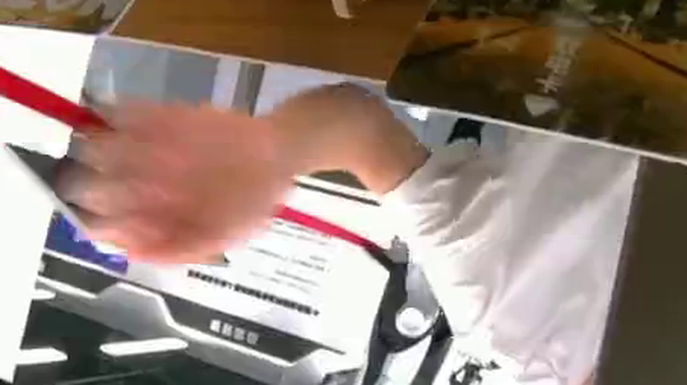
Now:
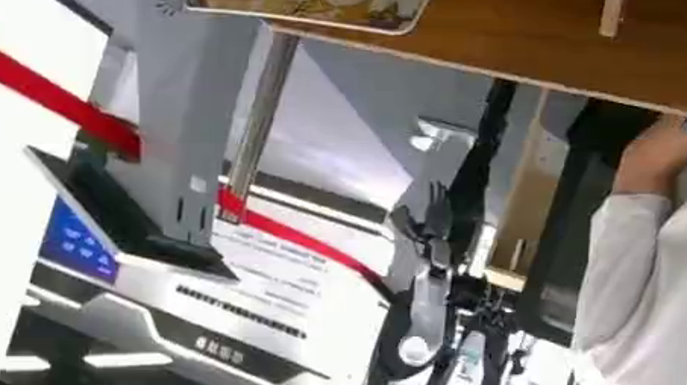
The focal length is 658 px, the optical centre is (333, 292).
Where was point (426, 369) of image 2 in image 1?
[424, 339]
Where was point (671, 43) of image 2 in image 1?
[409, 20]
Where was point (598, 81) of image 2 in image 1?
[335, 61]
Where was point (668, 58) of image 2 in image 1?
[406, 35]
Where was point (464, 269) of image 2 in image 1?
hidden
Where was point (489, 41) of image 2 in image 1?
[249, 30]
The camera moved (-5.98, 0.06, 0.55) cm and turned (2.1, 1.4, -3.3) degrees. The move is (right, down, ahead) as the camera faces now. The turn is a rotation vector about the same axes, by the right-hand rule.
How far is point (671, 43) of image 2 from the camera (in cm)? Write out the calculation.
In image 1: (409, 20)
Lens distortion: small
With the camera's turn undone = (409, 20) rotated by (-2.1, -1.4, 3.3) degrees = (406, 53)
Parallax in x = 406 - 671 = -265 px
Pixels from centre = 406 - 333 = 73 px
Depth = (focal length · move right - pixels from centre · move ahead) / parallax = (658 · (-5.98) - 73 · 0.55) / (-265) = (-3934.84 - 40.15) / (-265) = -3974.99 / (-265) = 15.0 cm
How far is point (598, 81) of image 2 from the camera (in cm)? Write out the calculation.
In image 1: (335, 61)
Lens distortion: small
With the camera's turn undone = (335, 61) rotated by (-2.1, -1.4, 3.3) degrees = (331, 88)
Parallax in x = 331 - 598 = -267 px
Pixels from centre = 331 - 333 = -2 px
Depth = (focal length · move right - pixels from centre · move ahead) / parallax = (658 · (-5.98) - (-2) · 0.55) / (-267) = (-3934.84 - (-1.1)) / (-267) = -3933.74 / (-267) = 14.7 cm
